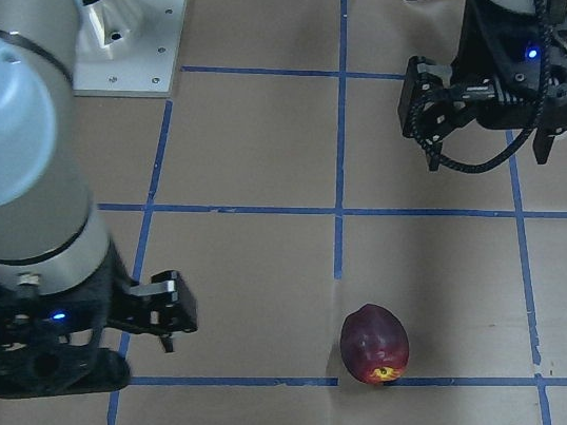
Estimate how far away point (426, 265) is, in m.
0.938
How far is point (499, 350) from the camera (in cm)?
88.4
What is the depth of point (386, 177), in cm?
100.1
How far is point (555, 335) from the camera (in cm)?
89.8
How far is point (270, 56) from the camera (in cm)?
110.2
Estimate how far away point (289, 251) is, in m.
0.939
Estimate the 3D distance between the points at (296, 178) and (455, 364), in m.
0.338
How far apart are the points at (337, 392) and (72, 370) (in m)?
0.425
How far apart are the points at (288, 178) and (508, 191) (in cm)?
30.0
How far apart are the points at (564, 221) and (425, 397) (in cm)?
31.7
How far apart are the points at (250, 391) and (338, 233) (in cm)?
23.8
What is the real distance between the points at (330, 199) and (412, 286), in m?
0.169
